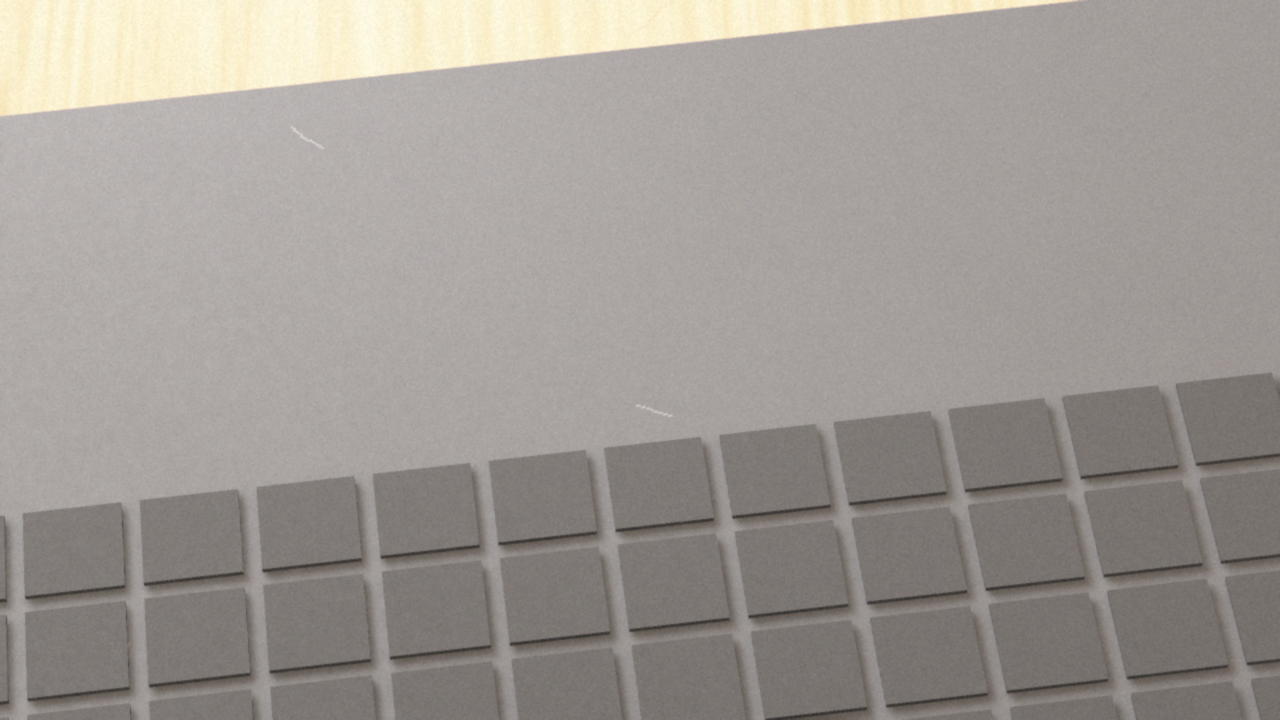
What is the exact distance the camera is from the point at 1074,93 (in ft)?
2.082

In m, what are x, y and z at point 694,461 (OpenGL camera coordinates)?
(0.009, -0.017, -0.590)

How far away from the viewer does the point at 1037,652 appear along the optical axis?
567 mm

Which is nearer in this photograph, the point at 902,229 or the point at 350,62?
the point at 902,229

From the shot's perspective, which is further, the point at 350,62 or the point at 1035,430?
the point at 350,62

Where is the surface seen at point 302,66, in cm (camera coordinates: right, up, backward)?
(-6.1, 5.3, -65.8)

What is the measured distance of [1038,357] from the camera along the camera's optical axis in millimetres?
602

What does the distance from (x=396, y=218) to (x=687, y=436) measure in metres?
0.068

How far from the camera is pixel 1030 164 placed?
0.626 meters

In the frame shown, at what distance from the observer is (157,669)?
569 mm

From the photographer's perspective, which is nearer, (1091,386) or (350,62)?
(1091,386)

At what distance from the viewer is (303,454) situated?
0.594m

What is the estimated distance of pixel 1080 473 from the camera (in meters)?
0.587

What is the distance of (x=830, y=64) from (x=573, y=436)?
0.091 meters

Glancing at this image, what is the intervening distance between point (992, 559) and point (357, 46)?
6.41 inches

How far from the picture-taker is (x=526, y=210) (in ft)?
2.042

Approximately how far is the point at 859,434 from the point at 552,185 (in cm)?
7.4

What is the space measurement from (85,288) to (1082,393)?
0.555 ft

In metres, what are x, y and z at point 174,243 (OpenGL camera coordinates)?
(-0.080, 0.020, -0.620)

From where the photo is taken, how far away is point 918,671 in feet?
1.856

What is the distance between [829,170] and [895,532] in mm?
76
